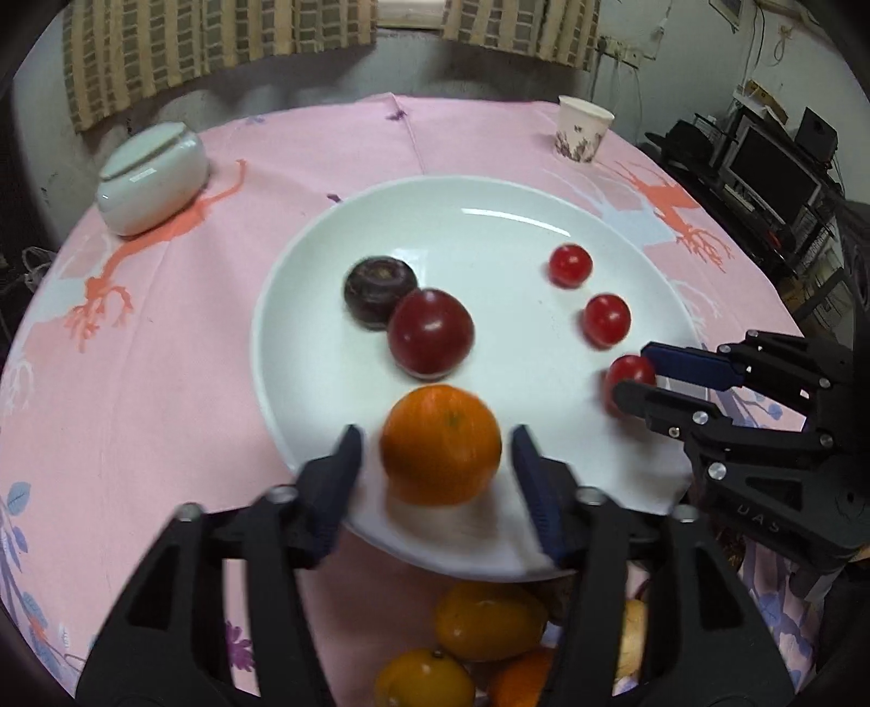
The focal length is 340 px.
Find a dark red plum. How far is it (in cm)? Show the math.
Position in the image: (430, 333)
Opposite edges: (396, 365), (459, 302)
Apparent span = √((459 - 396)² + (365 - 302)²) = 89 px
Physical span ≈ 4.0 cm
Distance from the camera = focal length × physical span / apparent span = 340 × 4.0 / 89 = 15.3 cm
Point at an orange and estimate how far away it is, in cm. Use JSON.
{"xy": [440, 445], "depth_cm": 10.4}
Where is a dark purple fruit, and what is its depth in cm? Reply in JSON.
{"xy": [380, 290], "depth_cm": 16.7}
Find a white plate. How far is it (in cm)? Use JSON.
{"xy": [489, 217], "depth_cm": 23.5}
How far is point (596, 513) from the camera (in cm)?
6.6
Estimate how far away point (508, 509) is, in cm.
13.0
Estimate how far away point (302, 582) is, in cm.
10.9
